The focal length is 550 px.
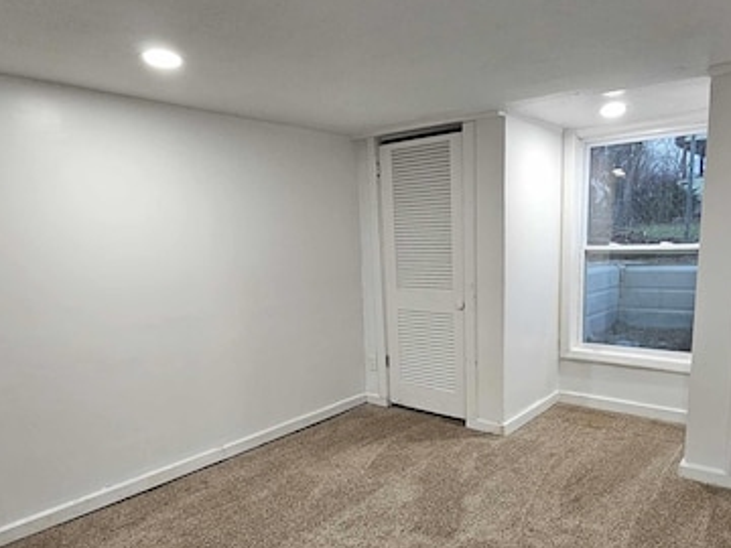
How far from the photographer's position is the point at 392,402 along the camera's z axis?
4277 mm

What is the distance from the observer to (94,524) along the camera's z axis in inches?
107

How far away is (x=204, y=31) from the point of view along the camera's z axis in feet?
7.12

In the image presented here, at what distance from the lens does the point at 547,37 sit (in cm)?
216

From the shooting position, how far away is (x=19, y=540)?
103 inches

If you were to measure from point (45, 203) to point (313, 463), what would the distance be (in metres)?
1.90

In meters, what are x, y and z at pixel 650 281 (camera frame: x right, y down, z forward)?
(2.08, 0.06, 3.80)

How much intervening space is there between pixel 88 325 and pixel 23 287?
0.32m

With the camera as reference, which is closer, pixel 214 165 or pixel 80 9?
pixel 80 9

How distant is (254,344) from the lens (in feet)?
11.9

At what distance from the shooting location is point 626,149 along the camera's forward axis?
393 centimetres

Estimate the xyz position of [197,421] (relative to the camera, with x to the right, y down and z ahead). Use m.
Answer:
(-0.97, 0.89, 3.31)

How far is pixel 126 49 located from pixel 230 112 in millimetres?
1096

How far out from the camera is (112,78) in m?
2.76

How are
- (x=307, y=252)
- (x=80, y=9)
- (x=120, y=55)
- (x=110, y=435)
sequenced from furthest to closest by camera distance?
(x=307, y=252) → (x=110, y=435) → (x=120, y=55) → (x=80, y=9)

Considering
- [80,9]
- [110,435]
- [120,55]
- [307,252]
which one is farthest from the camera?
[307,252]

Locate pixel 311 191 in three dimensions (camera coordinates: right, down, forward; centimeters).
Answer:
(-34, -53, 397)

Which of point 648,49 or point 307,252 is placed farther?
point 307,252

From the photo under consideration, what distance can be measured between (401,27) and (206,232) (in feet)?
5.83

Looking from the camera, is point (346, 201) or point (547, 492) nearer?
point (547, 492)

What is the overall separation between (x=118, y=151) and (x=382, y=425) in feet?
7.55

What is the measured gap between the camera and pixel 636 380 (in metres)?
3.72

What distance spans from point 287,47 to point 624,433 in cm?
298
